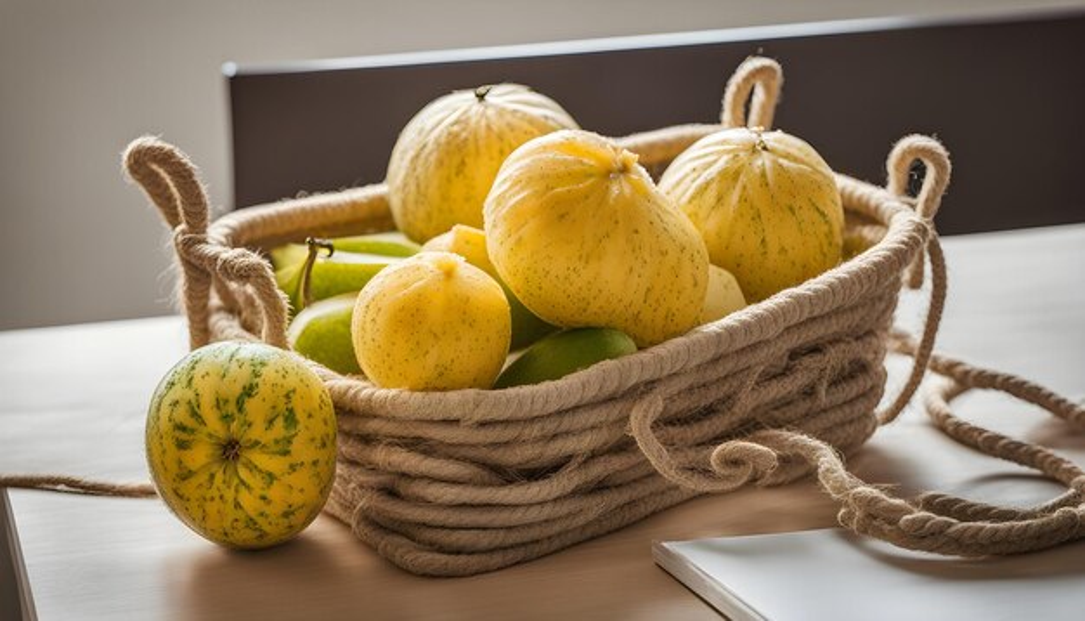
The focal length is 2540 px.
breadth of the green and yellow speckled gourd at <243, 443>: 0.1 m.
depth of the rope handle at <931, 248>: 1.5 m.
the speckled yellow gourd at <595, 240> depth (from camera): 1.3 m.
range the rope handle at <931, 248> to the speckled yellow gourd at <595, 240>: 0.3 m.
